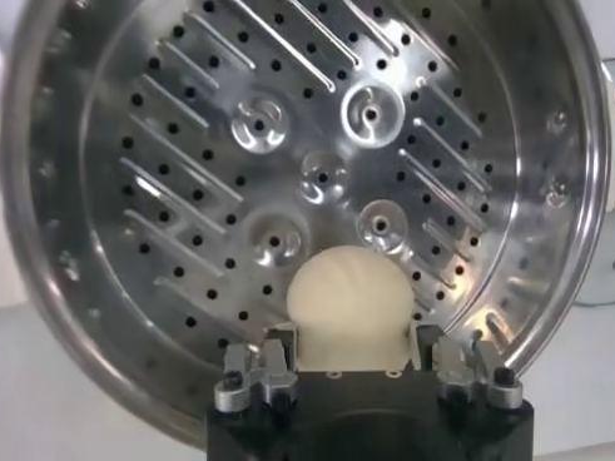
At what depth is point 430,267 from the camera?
27.5 cm

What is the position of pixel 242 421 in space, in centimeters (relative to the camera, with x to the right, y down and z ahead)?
(-2.1, 6.2, 13.5)

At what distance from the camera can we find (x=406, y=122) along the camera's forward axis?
267 millimetres

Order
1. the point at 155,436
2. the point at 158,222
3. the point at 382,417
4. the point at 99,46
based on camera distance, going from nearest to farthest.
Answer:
the point at 382,417 < the point at 99,46 < the point at 158,222 < the point at 155,436

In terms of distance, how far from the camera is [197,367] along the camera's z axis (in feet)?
0.80

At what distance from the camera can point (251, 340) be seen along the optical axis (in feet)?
0.88

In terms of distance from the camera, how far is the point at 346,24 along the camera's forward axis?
0.26 m

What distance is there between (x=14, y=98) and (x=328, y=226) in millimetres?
167

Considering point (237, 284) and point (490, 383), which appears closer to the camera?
point (490, 383)

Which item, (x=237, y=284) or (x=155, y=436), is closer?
(x=237, y=284)

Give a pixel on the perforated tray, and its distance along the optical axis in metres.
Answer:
(308, 188), 0.262 metres

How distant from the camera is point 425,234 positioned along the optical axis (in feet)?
0.90

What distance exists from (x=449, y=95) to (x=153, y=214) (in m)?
0.20

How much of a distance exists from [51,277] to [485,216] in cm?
25.3

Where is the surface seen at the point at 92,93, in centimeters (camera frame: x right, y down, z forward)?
(-11.6, -7.4, 23.2)

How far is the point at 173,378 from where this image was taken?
0.721 feet

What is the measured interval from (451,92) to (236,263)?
0.18 m

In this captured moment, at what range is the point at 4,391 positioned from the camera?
1.264ft
